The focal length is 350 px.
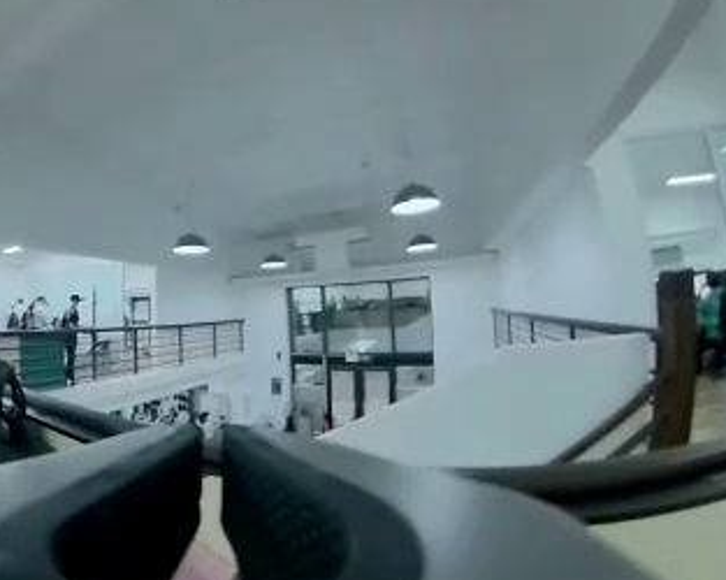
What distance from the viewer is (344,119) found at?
3.898 metres

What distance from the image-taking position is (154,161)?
12.616 feet

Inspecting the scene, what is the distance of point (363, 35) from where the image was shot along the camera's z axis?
2.736 meters

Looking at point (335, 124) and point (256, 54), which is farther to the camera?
point (335, 124)

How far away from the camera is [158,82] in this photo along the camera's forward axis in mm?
2596

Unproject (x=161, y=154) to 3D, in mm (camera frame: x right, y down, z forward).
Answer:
(-2461, -1754, 3739)

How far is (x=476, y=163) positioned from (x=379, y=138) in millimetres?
1718

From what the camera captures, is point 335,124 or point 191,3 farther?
point 335,124

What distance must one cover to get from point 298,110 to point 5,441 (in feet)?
12.854

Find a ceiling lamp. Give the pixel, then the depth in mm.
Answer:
[409,200], 3737 mm

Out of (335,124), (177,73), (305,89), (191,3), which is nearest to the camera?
(191,3)

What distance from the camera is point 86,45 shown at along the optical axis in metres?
1.864

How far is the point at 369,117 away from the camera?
12.849ft

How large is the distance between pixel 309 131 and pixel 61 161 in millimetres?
3394

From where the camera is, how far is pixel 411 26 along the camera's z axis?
2.723m

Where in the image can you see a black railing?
(615, 474)

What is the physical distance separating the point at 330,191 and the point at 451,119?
2162 mm

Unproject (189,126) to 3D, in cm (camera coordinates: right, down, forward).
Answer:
(-185.5, -188.1, 337.5)

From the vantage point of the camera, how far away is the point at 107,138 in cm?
312.0
